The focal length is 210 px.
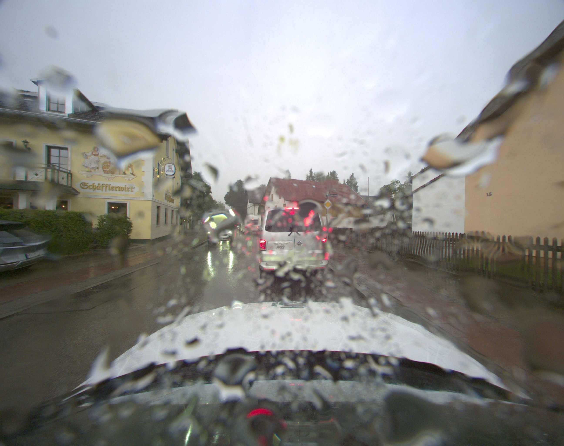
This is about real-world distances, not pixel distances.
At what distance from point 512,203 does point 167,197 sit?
20.1 metres

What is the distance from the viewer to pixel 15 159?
11114 millimetres

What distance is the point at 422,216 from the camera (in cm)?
1979

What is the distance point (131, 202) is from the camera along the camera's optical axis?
504 inches

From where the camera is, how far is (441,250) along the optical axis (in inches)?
226

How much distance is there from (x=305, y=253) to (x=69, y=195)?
1435 centimetres

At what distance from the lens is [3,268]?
212 inches

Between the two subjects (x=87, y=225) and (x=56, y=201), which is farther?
(x=56, y=201)

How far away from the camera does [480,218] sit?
24.5 feet

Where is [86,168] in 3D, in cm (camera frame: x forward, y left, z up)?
(1214, 1144, 304)

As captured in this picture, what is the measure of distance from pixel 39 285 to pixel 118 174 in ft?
29.8

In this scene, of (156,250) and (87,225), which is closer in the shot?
(87,225)

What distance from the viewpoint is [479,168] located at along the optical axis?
7.51m

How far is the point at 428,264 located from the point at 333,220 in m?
28.5

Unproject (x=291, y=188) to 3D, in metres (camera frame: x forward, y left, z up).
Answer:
(35.37, -0.93, 5.56)

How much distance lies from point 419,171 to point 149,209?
2597 cm

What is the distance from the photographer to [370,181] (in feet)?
79.8

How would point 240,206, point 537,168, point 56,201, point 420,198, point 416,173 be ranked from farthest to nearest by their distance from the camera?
point 240,206 → point 416,173 → point 420,198 → point 56,201 → point 537,168

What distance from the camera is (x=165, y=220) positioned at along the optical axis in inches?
670

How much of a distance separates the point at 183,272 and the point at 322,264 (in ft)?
14.6

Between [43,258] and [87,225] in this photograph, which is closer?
[43,258]

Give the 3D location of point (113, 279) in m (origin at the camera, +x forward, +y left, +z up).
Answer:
(6.24, 5.10, -1.67)

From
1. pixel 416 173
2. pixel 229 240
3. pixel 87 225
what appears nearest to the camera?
pixel 87 225
